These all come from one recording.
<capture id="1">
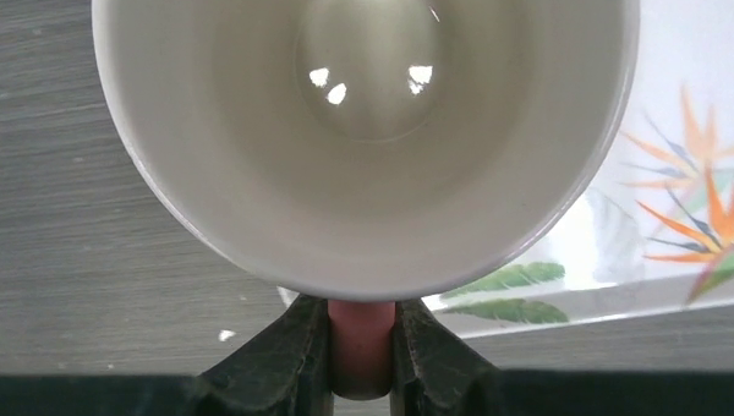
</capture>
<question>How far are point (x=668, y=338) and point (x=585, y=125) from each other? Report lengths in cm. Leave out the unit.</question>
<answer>24.9</answer>
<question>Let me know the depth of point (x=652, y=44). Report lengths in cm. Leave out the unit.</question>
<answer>24.3</answer>
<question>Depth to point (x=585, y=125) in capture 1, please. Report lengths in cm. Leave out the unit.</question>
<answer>8.3</answer>
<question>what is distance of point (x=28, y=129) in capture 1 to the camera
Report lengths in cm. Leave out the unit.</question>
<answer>30.1</answer>
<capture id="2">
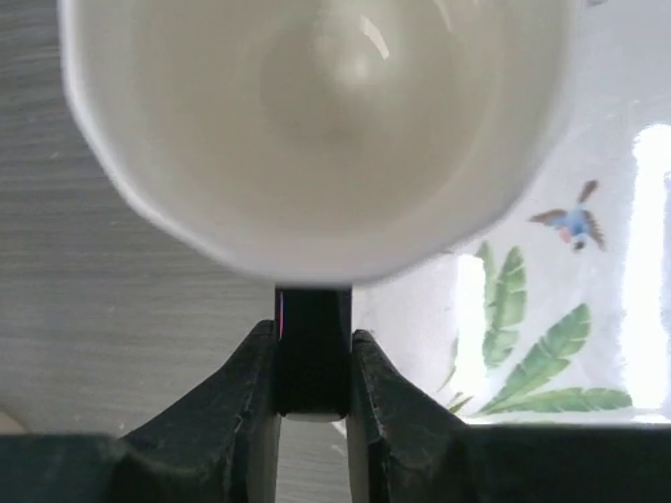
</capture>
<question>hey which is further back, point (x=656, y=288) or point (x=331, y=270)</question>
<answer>point (x=656, y=288)</answer>
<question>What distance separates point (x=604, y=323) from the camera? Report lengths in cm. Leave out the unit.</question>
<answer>26.0</answer>
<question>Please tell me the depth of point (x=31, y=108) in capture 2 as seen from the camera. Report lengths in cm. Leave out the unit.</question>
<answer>33.3</answer>
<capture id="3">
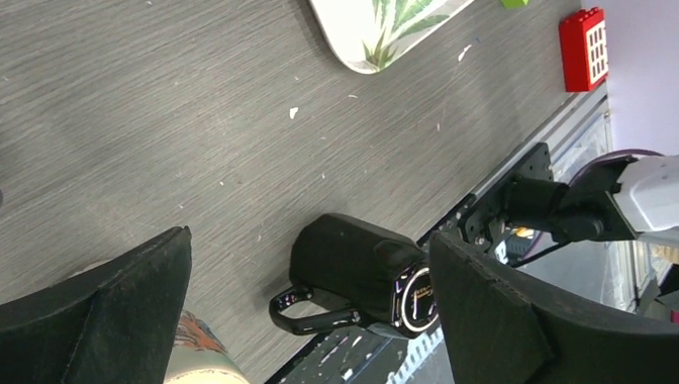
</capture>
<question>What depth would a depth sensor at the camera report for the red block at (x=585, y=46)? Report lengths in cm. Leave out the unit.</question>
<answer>59.0</answer>
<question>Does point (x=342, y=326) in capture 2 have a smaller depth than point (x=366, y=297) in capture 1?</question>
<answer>no</answer>
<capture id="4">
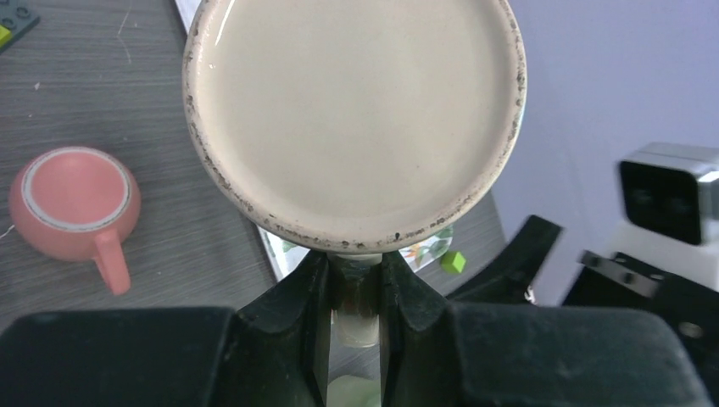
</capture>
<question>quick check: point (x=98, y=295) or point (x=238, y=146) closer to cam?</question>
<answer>point (x=238, y=146)</answer>
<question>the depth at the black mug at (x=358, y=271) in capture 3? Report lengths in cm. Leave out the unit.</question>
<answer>31.9</answer>
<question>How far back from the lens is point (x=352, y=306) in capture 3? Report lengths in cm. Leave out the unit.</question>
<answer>31.8</answer>
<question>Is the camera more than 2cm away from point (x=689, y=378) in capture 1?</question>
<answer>yes</answer>
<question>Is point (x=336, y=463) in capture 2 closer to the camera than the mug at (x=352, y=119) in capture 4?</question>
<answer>no</answer>
